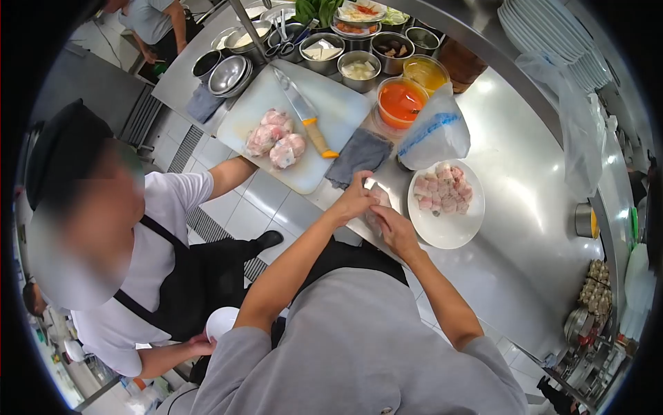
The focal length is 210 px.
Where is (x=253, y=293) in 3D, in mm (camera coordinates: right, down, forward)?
(-152, 129, 347)

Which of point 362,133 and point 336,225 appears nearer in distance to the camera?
point 336,225

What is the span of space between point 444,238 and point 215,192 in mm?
667

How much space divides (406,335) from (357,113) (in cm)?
55.6

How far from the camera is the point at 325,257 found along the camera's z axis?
0.74 m

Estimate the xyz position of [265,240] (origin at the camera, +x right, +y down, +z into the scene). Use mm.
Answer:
(-490, 126, 1364)

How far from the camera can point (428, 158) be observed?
367 mm

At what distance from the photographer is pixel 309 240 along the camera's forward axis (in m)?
0.40

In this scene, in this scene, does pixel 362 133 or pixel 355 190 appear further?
pixel 362 133

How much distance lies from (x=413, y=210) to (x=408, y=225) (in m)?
0.13

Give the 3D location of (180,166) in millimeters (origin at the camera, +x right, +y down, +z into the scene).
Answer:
(-1380, -480, 1440)

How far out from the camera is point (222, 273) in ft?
2.74

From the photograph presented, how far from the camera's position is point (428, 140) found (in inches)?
12.95

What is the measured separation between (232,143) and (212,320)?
1.810ft

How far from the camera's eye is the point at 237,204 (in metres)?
1.43

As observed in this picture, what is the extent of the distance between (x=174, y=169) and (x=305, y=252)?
6.112ft

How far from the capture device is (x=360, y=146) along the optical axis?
566mm

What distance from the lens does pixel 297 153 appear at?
52.2cm

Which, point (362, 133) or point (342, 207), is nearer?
point (342, 207)

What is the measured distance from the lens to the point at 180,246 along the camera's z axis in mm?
589

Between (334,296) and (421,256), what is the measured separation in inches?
8.53
